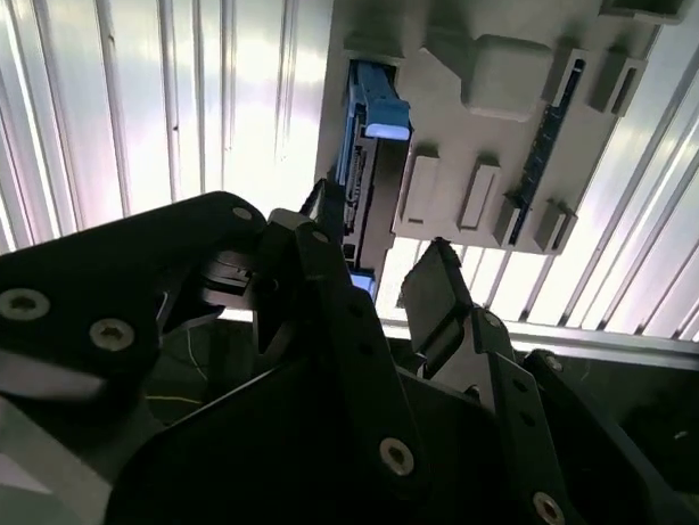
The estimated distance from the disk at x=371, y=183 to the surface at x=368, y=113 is 0.030 m.
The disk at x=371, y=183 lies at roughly 0.189 m from the camera.
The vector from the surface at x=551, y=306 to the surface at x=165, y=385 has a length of 1.490 m.
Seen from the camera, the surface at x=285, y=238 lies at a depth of 0.111 m.
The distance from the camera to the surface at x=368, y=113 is 0.170 m.
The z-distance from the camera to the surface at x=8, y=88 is 0.316 m.
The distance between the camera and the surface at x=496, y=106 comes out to 0.180 m.
